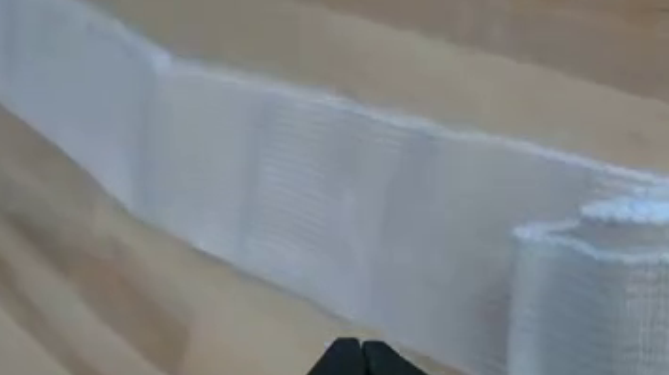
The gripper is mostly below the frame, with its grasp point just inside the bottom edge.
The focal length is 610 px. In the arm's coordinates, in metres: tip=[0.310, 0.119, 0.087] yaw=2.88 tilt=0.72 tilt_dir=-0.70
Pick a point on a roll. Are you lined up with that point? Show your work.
Roll: pixel (643, 353)
Spot straight below the gripper: (532, 305)
Offset right in the image ≈ 0.030 m
Offset up in the image ≈ -0.010 m
Image right, in the arm's axes = (cos(yaw), sin(yaw)) = (cos(2.88), sin(2.88)) = (-0.966, 0.259)
Image up, in the arm's axes = (-sin(yaw), cos(yaw)) = (-0.259, -0.966)
Move = offset right × image right + offset up × image up = 0.030 × (-0.966, 0.259) + (-0.010) × (-0.259, -0.966) = (-0.026, 0.017) m
Goal = tip + move = (0.310, 0.119) + (-0.026, 0.017) = (0.284, 0.136) m
Distance to move = √((-0.026)² + 0.017²) = 0.031 m
Lined up (within 0.02 m)? 0.031 ≥ 0.02, so no
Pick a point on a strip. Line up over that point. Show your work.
Strip: pixel (255, 164)
Spot straight below the gripper: (532, 305)
Offset right in the image ≈ -0.116 m
Offset up in the image ≈ 0.048 m
Image right, in the arm's axes = (cos(yaw), sin(yaw)) = (cos(2.88), sin(2.88)) = (-0.966, 0.259)
Image up, in the arm's axes = (-sin(yaw), cos(yaw)) = (-0.259, -0.966)
Move = offset right × image right + offset up × image up = -0.116 × (-0.966, 0.259) + 0.048 × (-0.259, -0.966) = (0.100, -0.076) m
Goal = tip + move = (0.310, 0.119) + (0.100, -0.076) = (0.410, 0.043) m
Distance to move = √(0.100² + (-0.076)²) = 0.126 m
Lined up before moving (within 0.02 m)? 0.126 ≥ 0.02, so no
